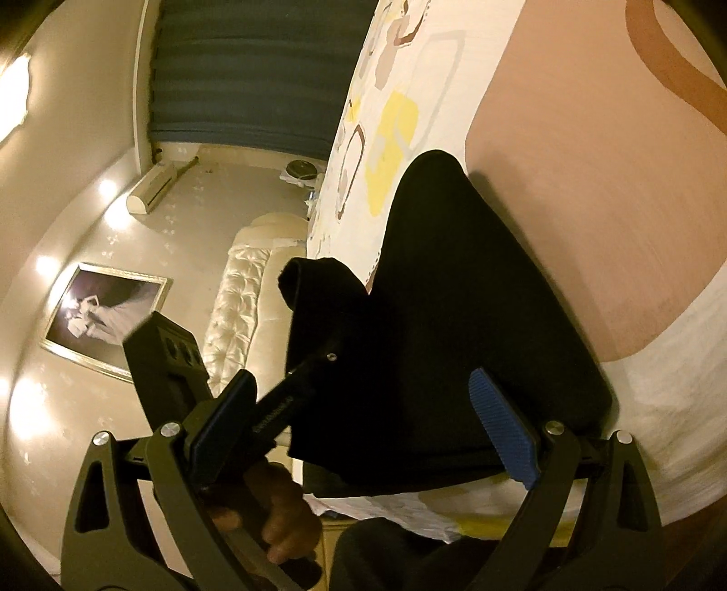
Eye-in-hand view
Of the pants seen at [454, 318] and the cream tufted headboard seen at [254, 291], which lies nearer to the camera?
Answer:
pants
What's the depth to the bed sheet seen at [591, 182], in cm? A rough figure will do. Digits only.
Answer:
8
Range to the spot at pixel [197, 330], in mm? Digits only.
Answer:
1665
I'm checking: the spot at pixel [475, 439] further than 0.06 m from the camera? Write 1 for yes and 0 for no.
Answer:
1
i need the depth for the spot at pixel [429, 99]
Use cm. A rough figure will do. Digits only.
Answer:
24
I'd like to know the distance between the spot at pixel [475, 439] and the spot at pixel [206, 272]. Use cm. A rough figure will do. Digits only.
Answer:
228
